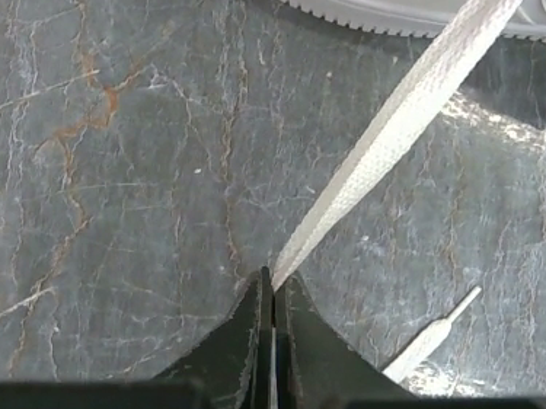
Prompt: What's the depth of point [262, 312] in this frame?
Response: About 0.114 metres.

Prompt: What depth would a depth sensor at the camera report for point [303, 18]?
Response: About 0.221 metres.

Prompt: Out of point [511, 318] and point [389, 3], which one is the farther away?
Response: Point [511, 318].

